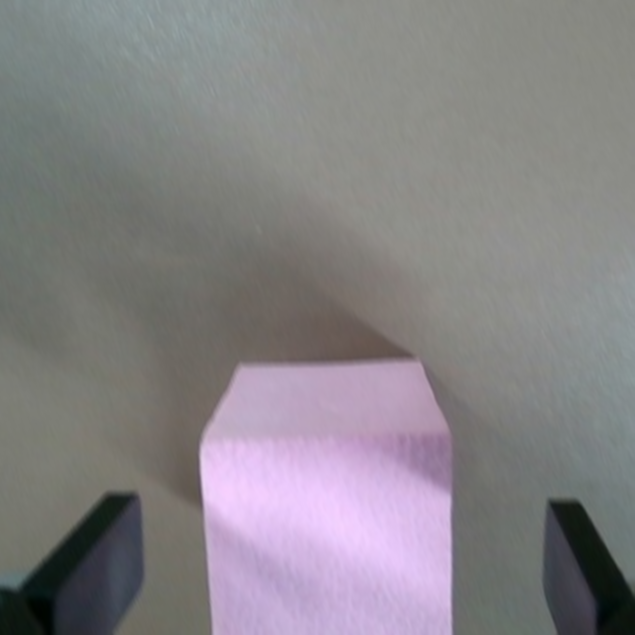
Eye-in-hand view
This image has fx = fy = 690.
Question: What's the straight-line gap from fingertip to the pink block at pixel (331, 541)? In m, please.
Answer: 0.005 m

